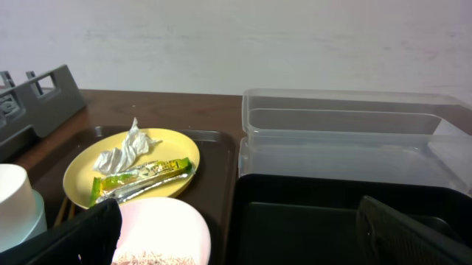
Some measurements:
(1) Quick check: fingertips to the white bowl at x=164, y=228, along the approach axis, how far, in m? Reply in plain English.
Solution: Along the tool axis, the white bowl at x=164, y=228 sits beyond the tool tip by 0.114 metres.
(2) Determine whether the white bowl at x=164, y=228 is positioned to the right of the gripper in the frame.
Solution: Nope
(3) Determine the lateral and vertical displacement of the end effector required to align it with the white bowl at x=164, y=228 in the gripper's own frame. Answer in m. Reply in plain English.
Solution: The sideways and vertical offset from the gripper's axis to the white bowl at x=164, y=228 is 0.073 metres to the left and 0.127 metres down.
